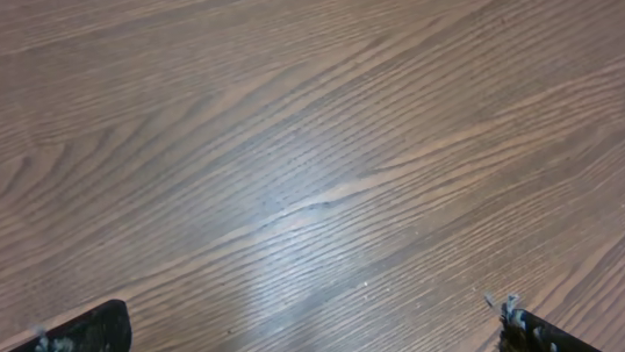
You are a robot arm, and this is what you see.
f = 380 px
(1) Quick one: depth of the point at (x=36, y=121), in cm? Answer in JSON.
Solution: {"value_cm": 30.3}
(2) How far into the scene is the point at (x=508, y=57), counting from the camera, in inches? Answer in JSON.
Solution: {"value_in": 15.9}
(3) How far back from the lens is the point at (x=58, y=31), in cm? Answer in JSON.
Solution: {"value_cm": 32.8}
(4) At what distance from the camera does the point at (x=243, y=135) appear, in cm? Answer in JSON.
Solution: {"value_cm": 32.8}
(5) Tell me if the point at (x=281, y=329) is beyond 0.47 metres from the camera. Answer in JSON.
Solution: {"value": false}
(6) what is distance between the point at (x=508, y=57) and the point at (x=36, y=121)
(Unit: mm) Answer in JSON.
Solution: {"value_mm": 448}
